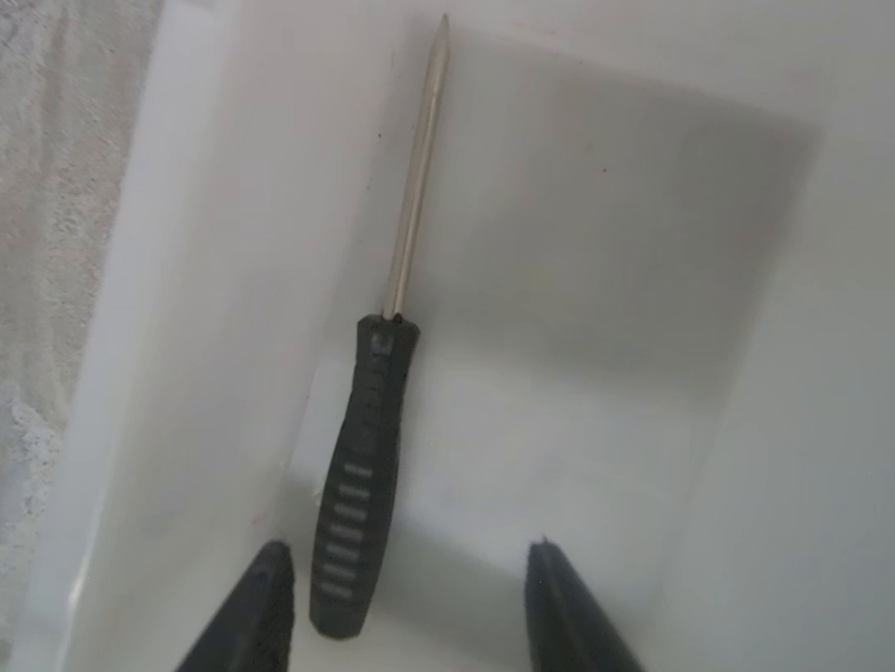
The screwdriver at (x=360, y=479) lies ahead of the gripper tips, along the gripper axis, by 4.1 centimetres.
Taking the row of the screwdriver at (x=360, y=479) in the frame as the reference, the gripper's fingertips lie below it.
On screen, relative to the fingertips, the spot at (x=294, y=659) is lower.
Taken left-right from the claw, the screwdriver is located 1.9 centimetres to the left.
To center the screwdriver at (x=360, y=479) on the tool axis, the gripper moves 1.9 centimetres to the left and 2.3 centimetres down.
